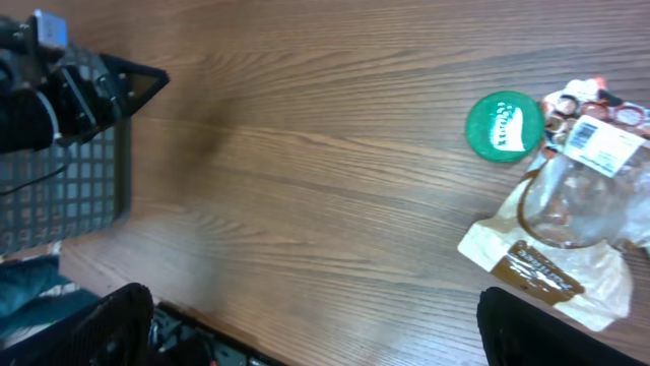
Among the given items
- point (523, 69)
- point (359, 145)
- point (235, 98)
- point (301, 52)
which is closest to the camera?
point (523, 69)

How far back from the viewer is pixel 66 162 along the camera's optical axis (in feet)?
1.872

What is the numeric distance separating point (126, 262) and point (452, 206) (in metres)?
0.680

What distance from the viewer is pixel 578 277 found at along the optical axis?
329mm

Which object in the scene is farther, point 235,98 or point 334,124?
point 235,98

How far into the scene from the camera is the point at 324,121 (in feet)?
1.573

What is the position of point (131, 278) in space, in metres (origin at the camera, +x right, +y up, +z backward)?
(-0.411, -0.208, -0.706)

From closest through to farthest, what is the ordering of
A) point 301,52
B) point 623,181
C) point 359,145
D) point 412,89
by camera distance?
point 623,181 → point 412,89 → point 359,145 → point 301,52

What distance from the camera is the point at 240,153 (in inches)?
21.86

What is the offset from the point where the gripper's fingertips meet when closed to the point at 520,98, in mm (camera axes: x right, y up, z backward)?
(178, 109, -197)

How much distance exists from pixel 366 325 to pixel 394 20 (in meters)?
0.414

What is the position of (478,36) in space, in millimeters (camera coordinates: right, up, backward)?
(184, 170, -383)

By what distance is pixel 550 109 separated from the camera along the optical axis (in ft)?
1.071

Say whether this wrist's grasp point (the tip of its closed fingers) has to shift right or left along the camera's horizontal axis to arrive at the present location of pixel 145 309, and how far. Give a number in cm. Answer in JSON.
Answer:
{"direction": "left", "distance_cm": 4.9}

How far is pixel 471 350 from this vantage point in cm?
39.6

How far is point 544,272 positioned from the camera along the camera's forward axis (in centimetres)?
34.4

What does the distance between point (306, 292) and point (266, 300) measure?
8.0 centimetres

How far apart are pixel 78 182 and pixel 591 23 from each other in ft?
2.558

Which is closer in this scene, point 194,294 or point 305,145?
point 305,145

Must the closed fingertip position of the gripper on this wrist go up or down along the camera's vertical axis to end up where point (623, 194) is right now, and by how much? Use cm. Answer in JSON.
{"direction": "up", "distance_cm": 2.3}

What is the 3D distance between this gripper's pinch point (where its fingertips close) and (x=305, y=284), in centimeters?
42.7

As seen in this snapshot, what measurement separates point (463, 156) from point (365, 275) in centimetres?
20.5

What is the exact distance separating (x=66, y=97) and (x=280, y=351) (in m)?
0.454

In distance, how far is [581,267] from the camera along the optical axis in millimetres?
327

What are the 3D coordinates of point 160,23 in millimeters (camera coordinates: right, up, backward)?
(-316, 309, -641)

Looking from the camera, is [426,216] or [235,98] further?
[235,98]

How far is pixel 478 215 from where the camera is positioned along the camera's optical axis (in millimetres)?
389
